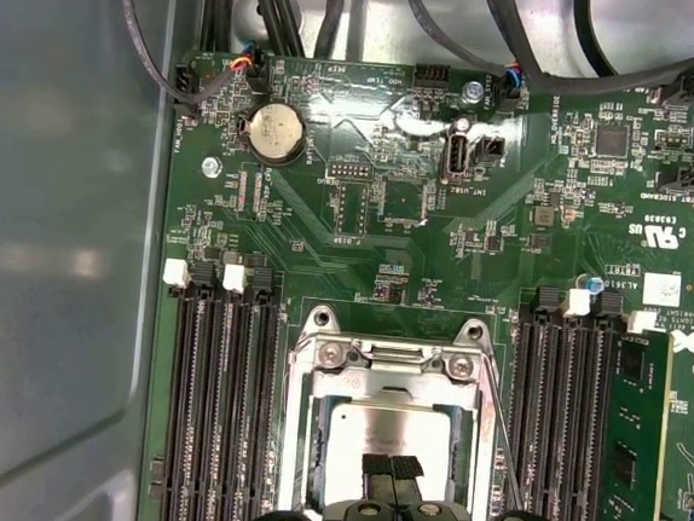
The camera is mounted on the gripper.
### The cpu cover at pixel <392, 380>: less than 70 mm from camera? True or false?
false

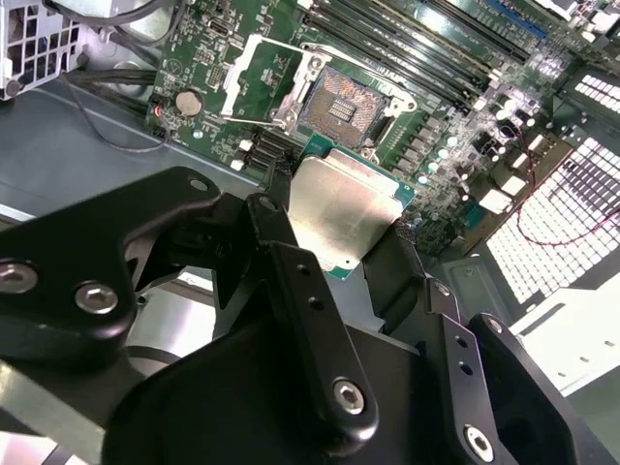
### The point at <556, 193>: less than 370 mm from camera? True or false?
true

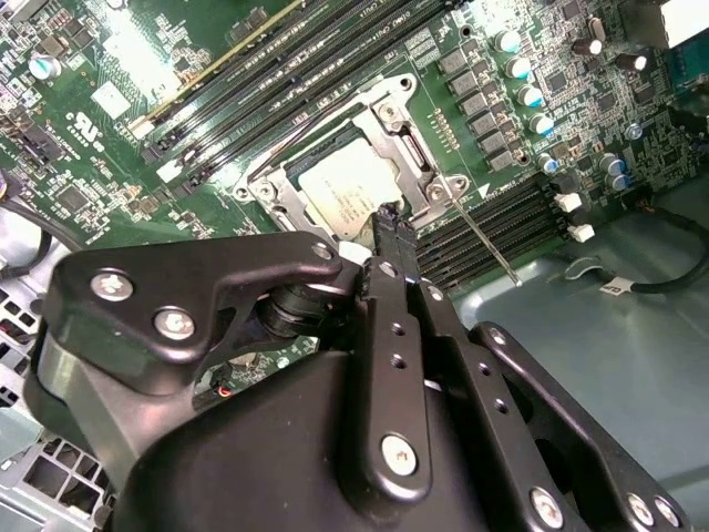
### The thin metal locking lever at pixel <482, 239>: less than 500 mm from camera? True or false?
true

